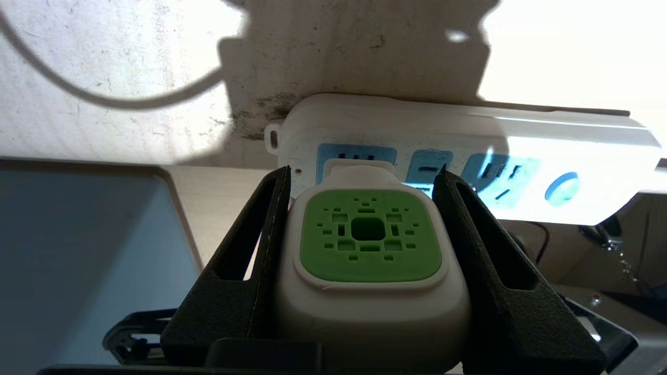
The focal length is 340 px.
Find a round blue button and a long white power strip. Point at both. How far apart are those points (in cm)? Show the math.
Round blue button: pixel (564, 188), depth: about 15.6 cm
Long white power strip: pixel (556, 165), depth: about 14.8 cm
Difference in the image plane: about 1.3 cm
Depth difference = 15.6 - 14.8 = 0.8 cm
Distance = sqrt(difference in the image plane^2 + depth difference^2) = sqrt(1.3^2 + 0.8^2) = 1.5 cm
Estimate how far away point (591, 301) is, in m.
0.502
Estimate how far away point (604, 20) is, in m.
0.130
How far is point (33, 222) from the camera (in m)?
1.015
